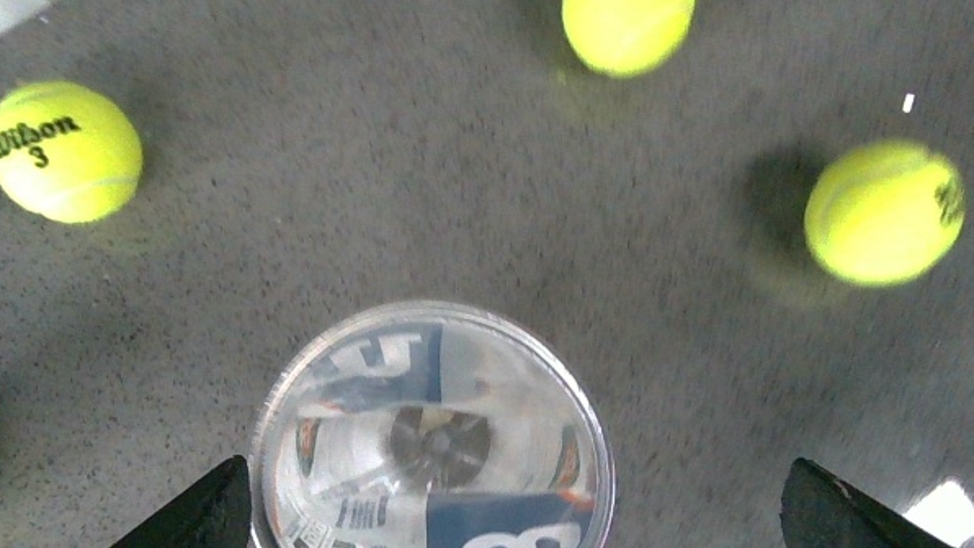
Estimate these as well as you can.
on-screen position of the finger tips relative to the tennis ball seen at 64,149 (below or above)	below
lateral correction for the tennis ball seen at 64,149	left
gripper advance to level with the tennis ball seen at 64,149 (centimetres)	23.3
